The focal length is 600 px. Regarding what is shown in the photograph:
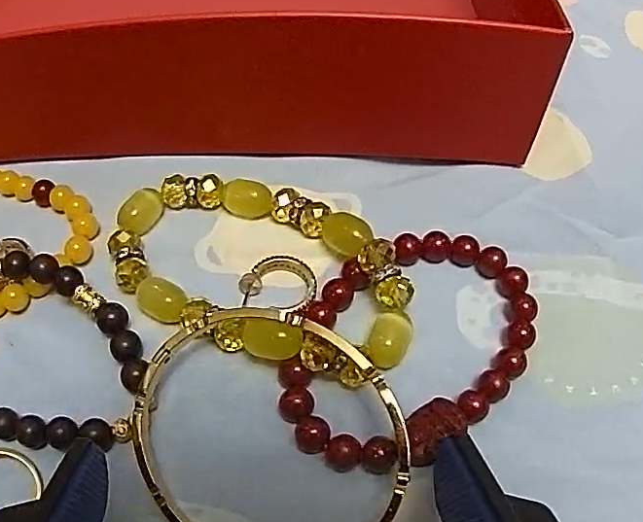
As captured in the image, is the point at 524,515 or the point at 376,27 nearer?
the point at 524,515

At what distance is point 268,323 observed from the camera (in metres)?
0.136

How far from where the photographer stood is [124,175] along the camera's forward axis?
0.561 feet

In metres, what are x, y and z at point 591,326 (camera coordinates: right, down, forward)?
(0.070, 0.016, 0.145)

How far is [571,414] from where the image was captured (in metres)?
0.132

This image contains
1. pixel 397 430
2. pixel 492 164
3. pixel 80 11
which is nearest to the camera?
pixel 397 430

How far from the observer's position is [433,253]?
0.155 meters

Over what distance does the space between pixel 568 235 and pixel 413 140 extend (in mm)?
51

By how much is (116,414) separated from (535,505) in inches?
3.72

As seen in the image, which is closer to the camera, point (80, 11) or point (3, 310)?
point (3, 310)

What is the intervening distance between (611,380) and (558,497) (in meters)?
0.034

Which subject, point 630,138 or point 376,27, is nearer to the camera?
point 376,27

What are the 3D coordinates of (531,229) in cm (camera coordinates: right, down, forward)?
(5.9, -0.9, 16.2)

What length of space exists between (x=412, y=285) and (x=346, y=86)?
0.054 meters

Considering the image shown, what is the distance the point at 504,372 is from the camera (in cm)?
13.6

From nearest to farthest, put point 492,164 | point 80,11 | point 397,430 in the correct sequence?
1. point 397,430
2. point 492,164
3. point 80,11

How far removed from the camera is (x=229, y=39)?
138 mm

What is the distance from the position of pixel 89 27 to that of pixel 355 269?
0.295ft

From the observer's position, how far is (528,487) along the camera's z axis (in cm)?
12.3

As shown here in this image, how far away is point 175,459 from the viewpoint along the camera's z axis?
127 millimetres

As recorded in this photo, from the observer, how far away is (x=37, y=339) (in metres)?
0.143

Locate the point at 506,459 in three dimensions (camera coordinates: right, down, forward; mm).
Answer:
(43, 44, 127)

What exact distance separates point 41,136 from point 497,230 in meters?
0.135
